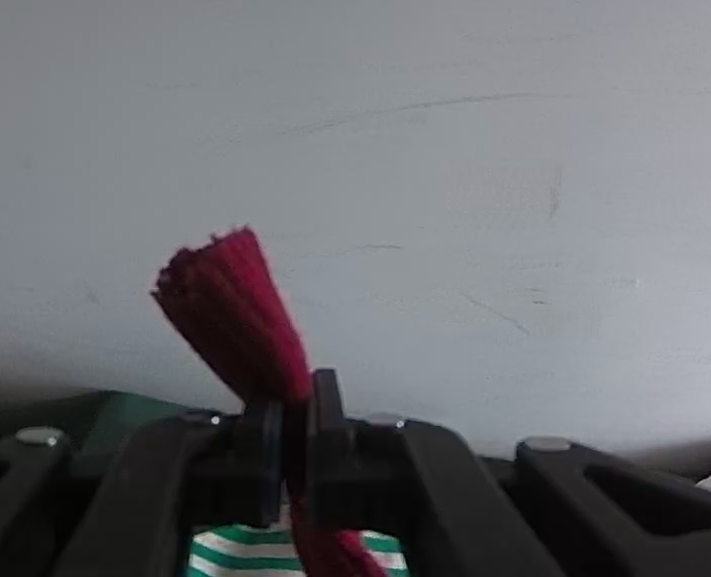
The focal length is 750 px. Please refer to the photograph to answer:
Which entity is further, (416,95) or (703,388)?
(703,388)

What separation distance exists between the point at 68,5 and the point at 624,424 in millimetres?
497

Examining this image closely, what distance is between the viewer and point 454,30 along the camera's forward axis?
0.41 meters

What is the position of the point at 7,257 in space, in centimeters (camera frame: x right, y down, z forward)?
(-24.7, -1.8, 49.5)

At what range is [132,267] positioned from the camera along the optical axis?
0.50 metres

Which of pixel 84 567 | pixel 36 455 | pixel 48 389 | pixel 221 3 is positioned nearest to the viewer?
pixel 84 567

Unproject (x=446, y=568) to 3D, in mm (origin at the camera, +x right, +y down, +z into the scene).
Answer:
(10, 29, 74)

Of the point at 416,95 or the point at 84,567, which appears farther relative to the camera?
the point at 416,95

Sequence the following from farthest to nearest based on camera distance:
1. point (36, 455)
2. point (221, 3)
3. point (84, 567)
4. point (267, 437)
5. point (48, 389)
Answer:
point (48, 389)
point (221, 3)
point (267, 437)
point (36, 455)
point (84, 567)

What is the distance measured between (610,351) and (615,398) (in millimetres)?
46

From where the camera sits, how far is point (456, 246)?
48.1 cm

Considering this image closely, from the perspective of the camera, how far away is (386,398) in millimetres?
547

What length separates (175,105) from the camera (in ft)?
1.43

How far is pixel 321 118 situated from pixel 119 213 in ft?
0.49

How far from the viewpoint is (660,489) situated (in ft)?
0.26

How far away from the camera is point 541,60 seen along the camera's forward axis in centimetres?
41.6

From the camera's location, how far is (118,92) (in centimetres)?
43.1

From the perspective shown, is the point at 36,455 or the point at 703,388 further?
the point at 703,388

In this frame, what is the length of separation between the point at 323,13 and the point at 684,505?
0.38m

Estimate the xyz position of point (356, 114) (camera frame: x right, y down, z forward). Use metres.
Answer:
(0.001, -0.103, 0.436)

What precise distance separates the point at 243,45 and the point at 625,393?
37.3cm

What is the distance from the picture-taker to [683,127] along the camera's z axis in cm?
43.3

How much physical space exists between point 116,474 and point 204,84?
378mm
